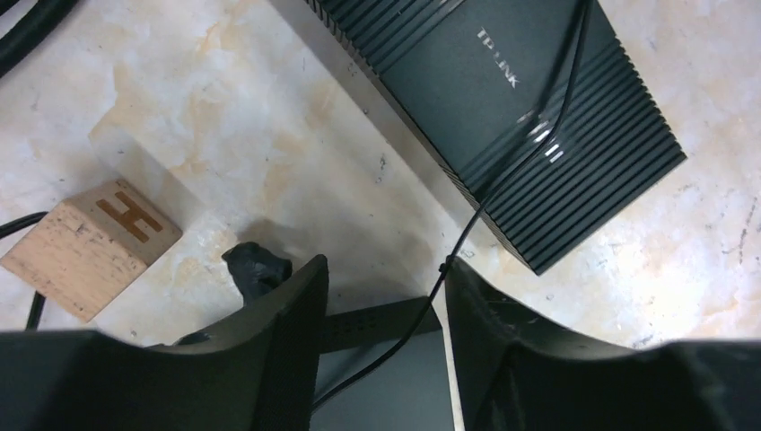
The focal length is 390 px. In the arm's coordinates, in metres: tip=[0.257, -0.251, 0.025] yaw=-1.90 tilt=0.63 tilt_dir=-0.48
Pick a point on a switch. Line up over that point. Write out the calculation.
Switch: pixel (386, 378)
Spot straight below the gripper: (383, 256)
Offset right in the image ≈ -0.002 m
Offset up in the image ≈ -0.042 m
Image right, in the arm's axes = (cos(yaw), sin(yaw)) = (cos(-1.90), sin(-1.90)) = (-0.323, -0.946)
Image up, in the arm's axes = (-sin(yaw), cos(yaw)) = (0.946, -0.323)
Move = offset right × image right + offset up × image up = -0.002 × (-0.323, -0.946) + (-0.042) × (0.946, -0.323) = (-0.039, 0.015) m
New position = tip + move = (0.257, -0.251) + (-0.039, 0.015) = (0.218, -0.236) m
Length of the move = √((-0.039)² + 0.015²) = 0.042 m
Lined up to begin with (within 0.02 m)? 0.042 ≥ 0.02, so no
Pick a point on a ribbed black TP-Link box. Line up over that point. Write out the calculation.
Ribbed black TP-Link box: pixel (520, 117)
Spot straight below the gripper: (383, 256)
Offset right in the image ≈ 0.040 m
Offset up in the image ≈ 0.056 m
Image right, in the arm's axes = (cos(yaw), sin(yaw)) = (cos(-1.90), sin(-1.90)) = (-0.323, -0.946)
Image up, in the arm's axes = (-sin(yaw), cos(yaw)) = (0.946, -0.323)
Move = offset right × image right + offset up × image up = 0.040 × (-0.323, -0.946) + 0.056 × (0.946, -0.323) = (0.040, -0.056) m
New position = tip + move = (0.257, -0.251) + (0.040, -0.056) = (0.297, -0.307) m
Length of the move = √(0.040² + (-0.056)²) = 0.069 m
Lined up to begin with (within 0.02 m)? 0.069 ≥ 0.02, so no
